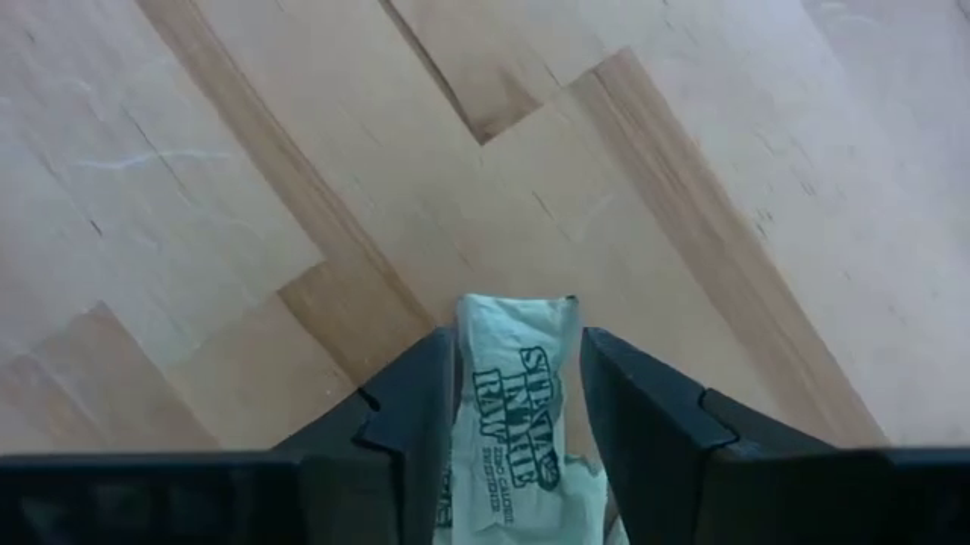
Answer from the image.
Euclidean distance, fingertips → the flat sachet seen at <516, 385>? It measures 0.008 metres.
